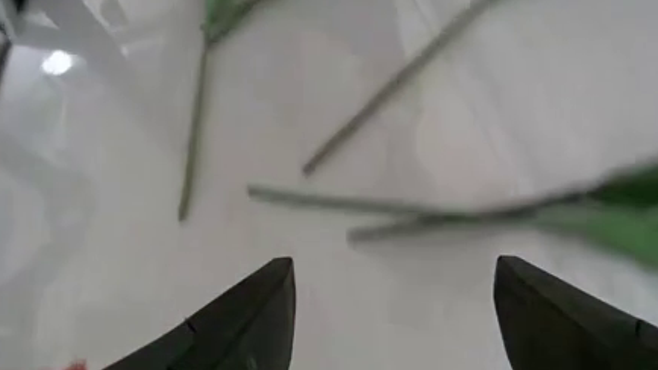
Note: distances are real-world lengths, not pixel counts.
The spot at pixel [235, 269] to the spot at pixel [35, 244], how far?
15.2 cm
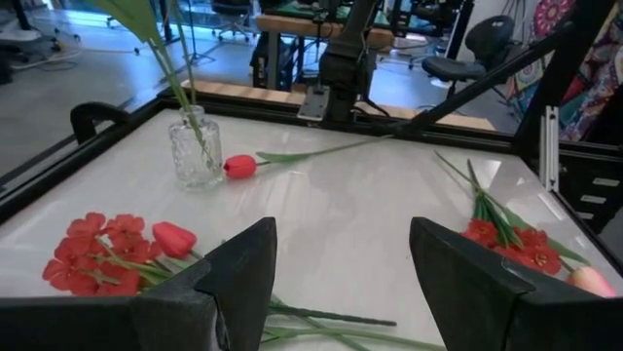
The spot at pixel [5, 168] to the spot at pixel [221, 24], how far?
305.0 cm
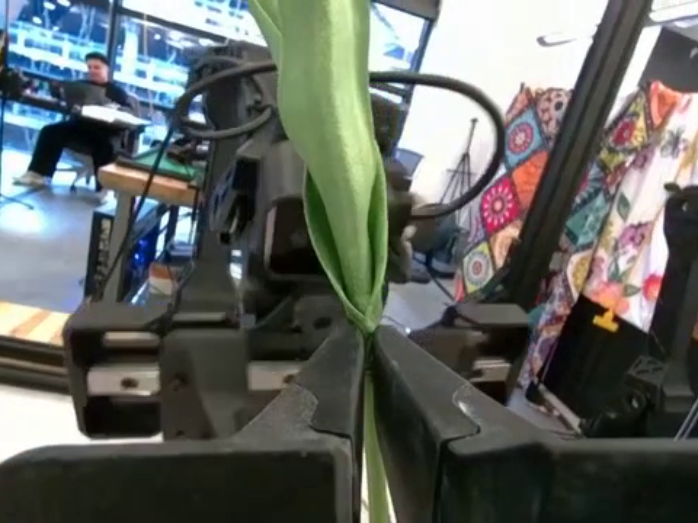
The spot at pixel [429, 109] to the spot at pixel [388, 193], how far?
428.2 cm
